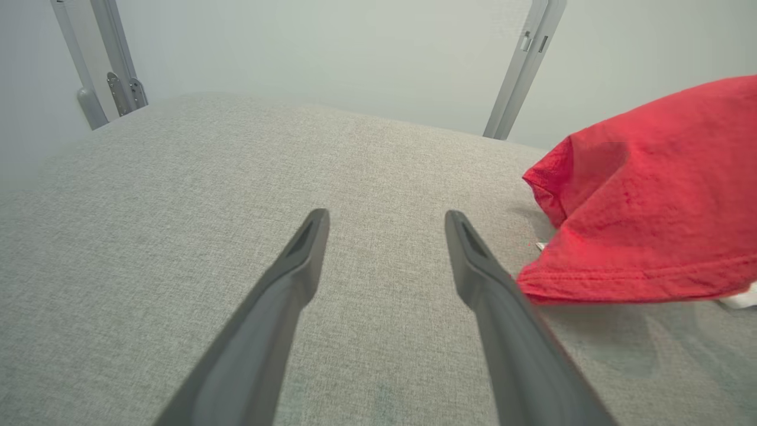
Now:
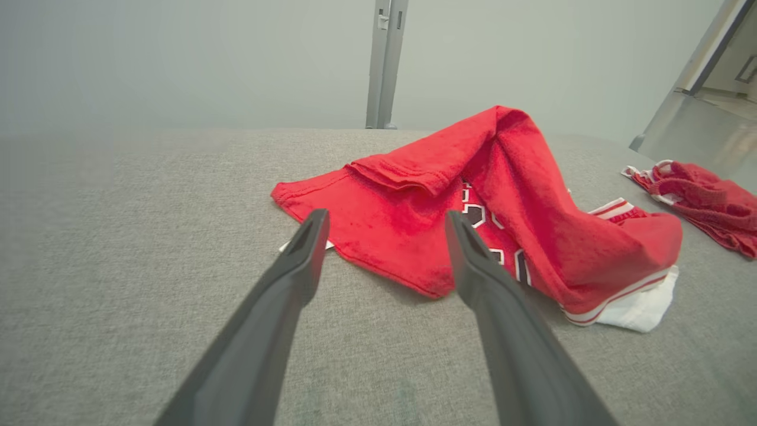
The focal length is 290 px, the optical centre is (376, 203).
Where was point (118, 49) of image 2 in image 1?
[296, 38]
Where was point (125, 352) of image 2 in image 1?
[331, 254]
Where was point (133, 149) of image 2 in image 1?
[316, 119]
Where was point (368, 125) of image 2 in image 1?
[484, 135]
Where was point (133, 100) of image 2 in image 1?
[294, 81]
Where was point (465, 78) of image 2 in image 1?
[597, 109]
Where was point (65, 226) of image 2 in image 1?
[281, 162]
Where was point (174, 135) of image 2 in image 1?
[343, 114]
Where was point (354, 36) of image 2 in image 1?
[494, 53]
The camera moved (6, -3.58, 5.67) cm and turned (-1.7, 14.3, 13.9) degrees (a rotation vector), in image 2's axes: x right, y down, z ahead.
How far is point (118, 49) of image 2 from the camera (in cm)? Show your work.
Match in image 1: (296, 38)
Lens distortion: too large to triangulate
Depth ≈ 53.9 cm
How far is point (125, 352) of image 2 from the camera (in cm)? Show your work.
Match in image 1: (331, 254)
Lens distortion: too large to triangulate
Depth ≈ 15.2 cm
